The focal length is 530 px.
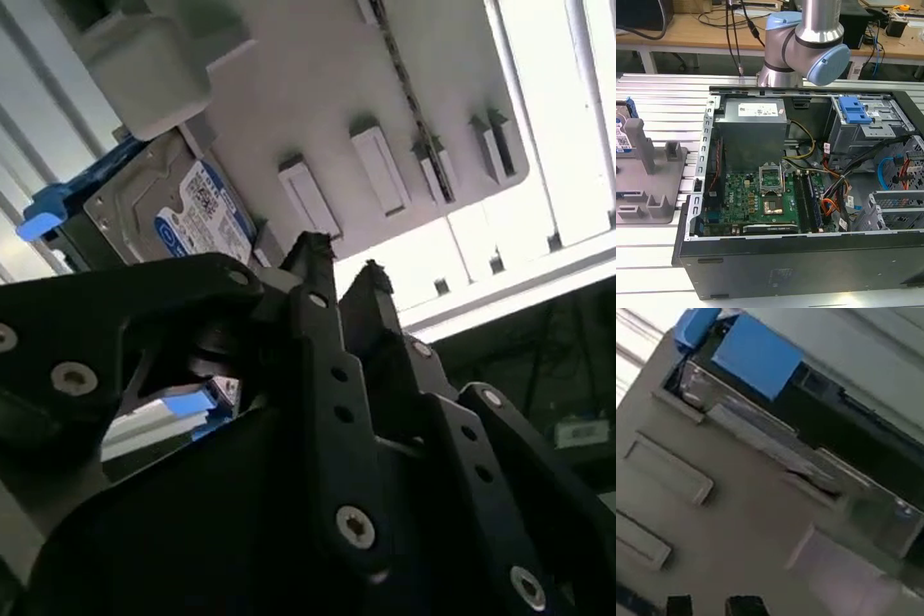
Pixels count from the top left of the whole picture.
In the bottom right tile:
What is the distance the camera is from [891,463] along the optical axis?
19.5 centimetres

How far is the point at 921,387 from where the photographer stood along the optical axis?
0.360 metres

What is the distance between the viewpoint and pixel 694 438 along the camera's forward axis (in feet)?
1.069

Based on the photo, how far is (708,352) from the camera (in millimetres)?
182

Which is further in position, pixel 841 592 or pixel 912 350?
pixel 912 350

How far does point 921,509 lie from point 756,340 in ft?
0.271

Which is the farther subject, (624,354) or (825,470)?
(624,354)

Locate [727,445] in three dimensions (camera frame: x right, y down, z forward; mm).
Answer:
(-26, -10, 329)

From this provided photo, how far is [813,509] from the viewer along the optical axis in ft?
1.124

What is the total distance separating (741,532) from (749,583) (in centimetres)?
3.2

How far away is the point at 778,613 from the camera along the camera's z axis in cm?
34.3

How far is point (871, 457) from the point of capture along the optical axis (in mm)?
194

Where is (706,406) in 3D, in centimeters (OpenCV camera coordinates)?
(-3.2, -2.8, 26.4)

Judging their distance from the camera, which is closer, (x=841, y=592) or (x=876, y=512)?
(x=841, y=592)

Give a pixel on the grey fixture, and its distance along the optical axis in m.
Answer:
(748,518), 0.335 m

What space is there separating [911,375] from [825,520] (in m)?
0.109

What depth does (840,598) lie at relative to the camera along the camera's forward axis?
24.2cm

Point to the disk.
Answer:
(841, 431)
